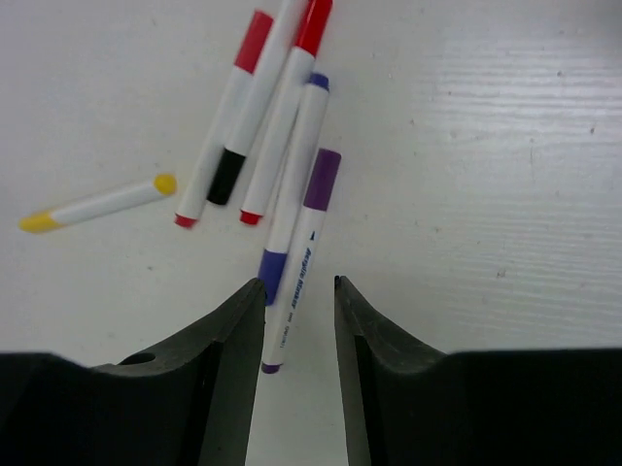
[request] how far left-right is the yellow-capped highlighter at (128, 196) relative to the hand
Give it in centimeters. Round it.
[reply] 10 cm to the left.
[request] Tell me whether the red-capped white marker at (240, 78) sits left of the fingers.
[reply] Yes.
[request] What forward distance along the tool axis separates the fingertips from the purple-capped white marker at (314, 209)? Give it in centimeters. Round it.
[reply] ~5 cm.
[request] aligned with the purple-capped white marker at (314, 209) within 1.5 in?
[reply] Yes.
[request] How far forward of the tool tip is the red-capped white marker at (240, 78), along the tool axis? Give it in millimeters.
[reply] ~110 mm.
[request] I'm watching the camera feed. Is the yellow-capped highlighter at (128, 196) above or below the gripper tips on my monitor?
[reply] Above.
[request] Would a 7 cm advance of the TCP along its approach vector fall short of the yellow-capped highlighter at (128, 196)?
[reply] Yes.
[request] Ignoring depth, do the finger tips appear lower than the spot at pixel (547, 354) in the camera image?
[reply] No.
